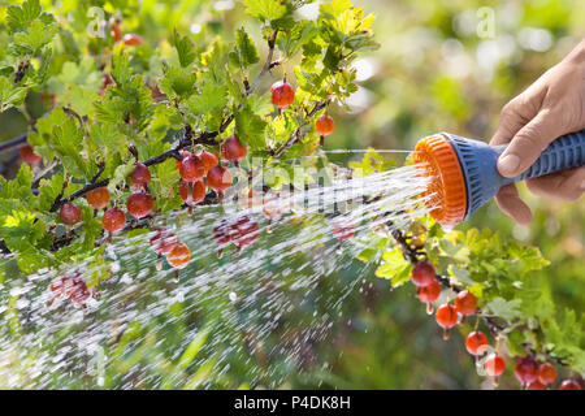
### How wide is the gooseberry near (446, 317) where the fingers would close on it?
Approx. 1.5 cm

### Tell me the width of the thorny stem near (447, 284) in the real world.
Approx. 0.4 cm

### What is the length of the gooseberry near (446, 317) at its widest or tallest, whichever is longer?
Approx. 2.4 cm

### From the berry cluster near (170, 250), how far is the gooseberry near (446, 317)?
Approx. 20.7 cm

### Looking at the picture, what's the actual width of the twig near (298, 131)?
Approx. 0.4 cm

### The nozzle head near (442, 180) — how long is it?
Approx. 5.4 cm

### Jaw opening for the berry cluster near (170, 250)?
Approx. 1.9 cm

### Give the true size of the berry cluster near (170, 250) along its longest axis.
Approx. 2.7 cm

